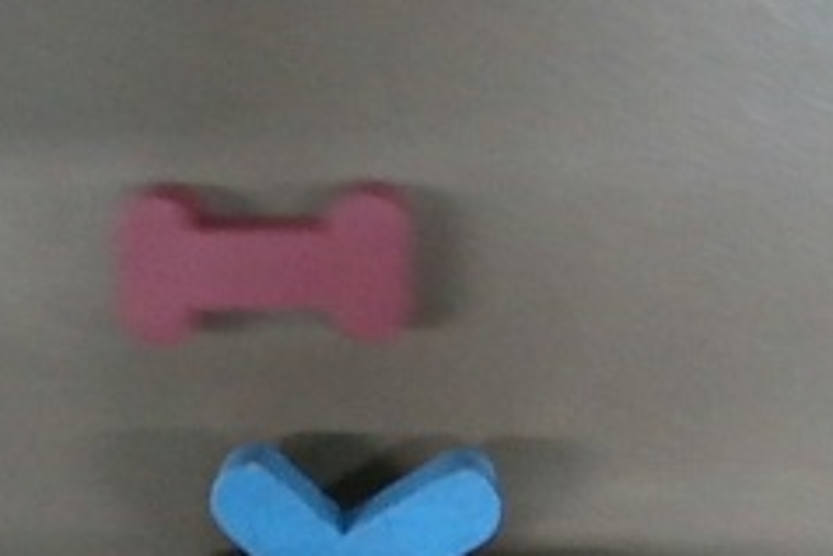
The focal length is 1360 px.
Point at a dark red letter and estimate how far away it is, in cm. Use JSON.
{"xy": [274, 267], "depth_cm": 14.8}
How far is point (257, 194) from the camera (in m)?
0.153
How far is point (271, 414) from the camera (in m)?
0.157
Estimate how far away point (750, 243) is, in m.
0.153
